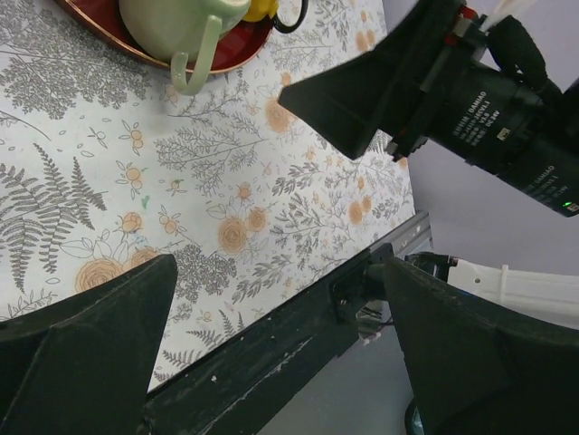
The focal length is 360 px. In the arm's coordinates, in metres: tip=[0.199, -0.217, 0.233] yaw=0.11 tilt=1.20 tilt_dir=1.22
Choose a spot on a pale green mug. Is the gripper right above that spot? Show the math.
Pale green mug: at (179, 32)
Where the gripper would land: (86, 260)
Gap right in the picture ≈ 0.035 m
Gap up in the picture ≈ 0.189 m
Picture right, in the arm's axes = (cos(yaw), sin(yaw)) = (cos(0.11), sin(0.11)) = (0.994, 0.110)
Picture up, in the arm's axes = (-sin(yaw), cos(yaw)) = (-0.110, 0.994)
Move = gap right × picture right + gap up × picture up = 0.035 × (0.994, 0.110) + 0.189 × (-0.110, 0.994) = (0.014, 0.192) m
Target = tip + move = (0.199, -0.217) + (0.014, 0.192) = (0.213, -0.025) m
Length of the move = √(0.014² + 0.192²) = 0.193 m
Lined up (within 0.02 m)? 0.193 ≥ 0.02, so no
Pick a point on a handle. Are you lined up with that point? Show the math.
Handle: at (190, 88)
Where the gripper would land: (86, 260)
Gap right in the picture ≈ 0.055 m
Gap up in the picture ≈ 0.150 m
Picture right, in the arm's axes = (cos(yaw), sin(yaw)) = (cos(0.11), sin(0.11)) = (0.994, 0.110)
Picture up, in the arm's axes = (-sin(yaw), cos(yaw)) = (-0.110, 0.994)
Move = gap right × picture right + gap up × picture up = 0.055 × (0.994, 0.110) + 0.150 × (-0.110, 0.994) = (0.038, 0.155) m
Target = tip + move = (0.199, -0.217) + (0.038, 0.155) = (0.237, -0.062) m
Length of the move = √(0.038² + 0.155²) = 0.160 m
Lined up (within 0.02 m)? 0.160 ≥ 0.02, so no
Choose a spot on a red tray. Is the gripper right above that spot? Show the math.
Red tray: at (99, 15)
Where the gripper would land: (86, 260)
Gap right in the picture ≈ -0.007 m (measured parallel to the ground, though from here the point appears right of the landing spot)
Gap up in the picture ≈ 0.208 m
Picture right, in the arm's axes = (cos(yaw), sin(yaw)) = (cos(0.11), sin(0.11)) = (0.994, 0.110)
Picture up, in the arm's axes = (-sin(yaw), cos(yaw)) = (-0.110, 0.994)
Move = gap right × picture right + gap up × picture up = -0.007 × (0.994, 0.110) + 0.208 × (-0.110, 0.994) = (-0.030, 0.206) m
Target = tip + move = (0.199, -0.217) + (-0.030, 0.206) = (0.169, -0.011) m
Length of the move = √((-0.030)² + 0.206²) = 0.208 m
Lined up (within 0.02 m)? 0.208 ≥ 0.02, so no
